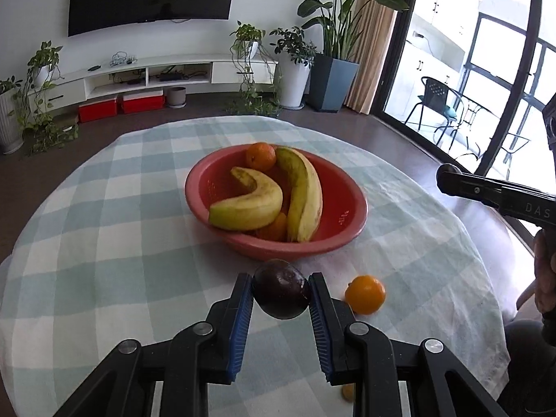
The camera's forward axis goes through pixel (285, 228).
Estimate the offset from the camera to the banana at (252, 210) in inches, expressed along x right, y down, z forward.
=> (-0.8, -0.2, 7.7)
